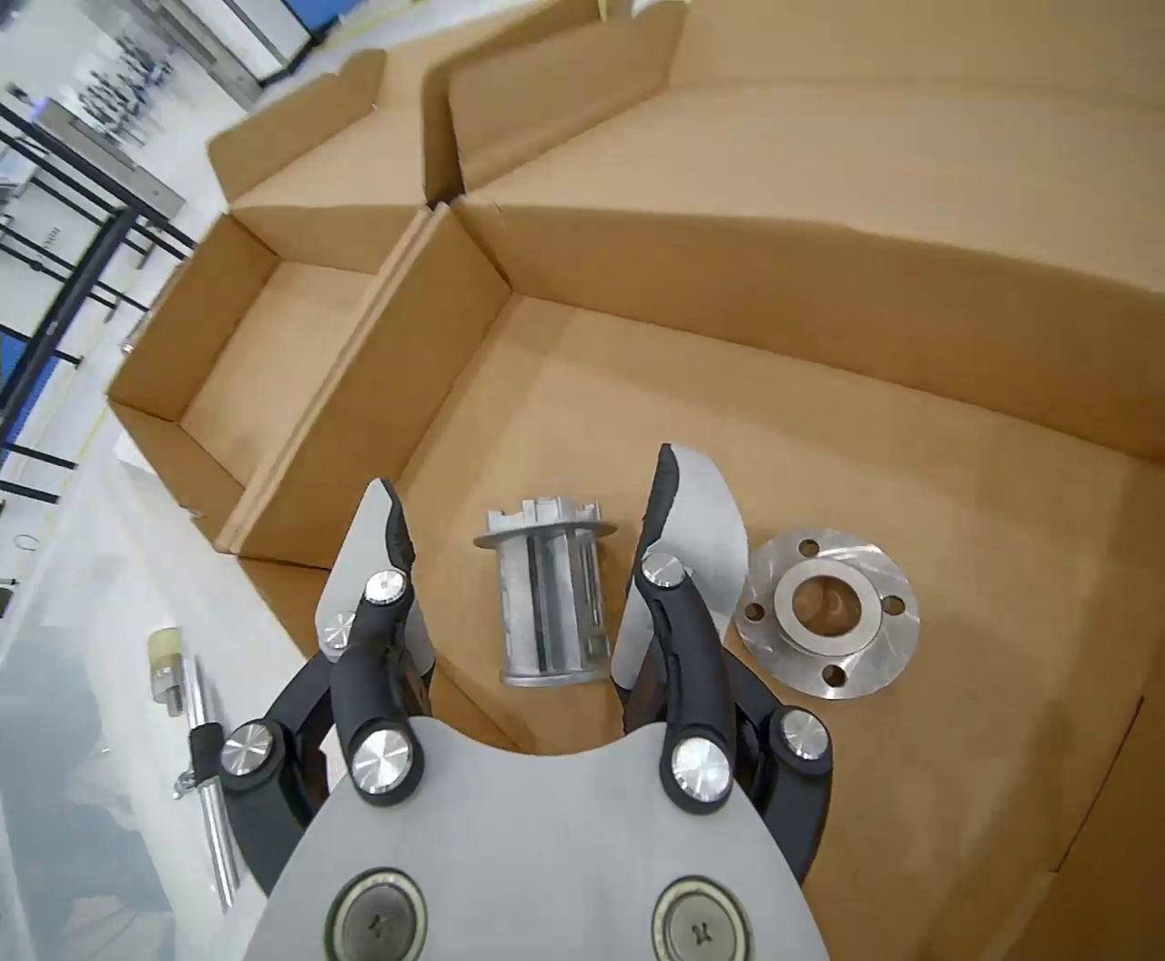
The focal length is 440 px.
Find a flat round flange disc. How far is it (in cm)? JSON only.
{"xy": [829, 615], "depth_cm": 14.7}
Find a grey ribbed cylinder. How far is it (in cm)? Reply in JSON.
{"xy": [550, 601], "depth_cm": 15.3}
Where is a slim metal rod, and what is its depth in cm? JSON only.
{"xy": [208, 793], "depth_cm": 25.5}
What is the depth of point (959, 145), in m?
0.150
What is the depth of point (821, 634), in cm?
14.5
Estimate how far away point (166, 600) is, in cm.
33.8
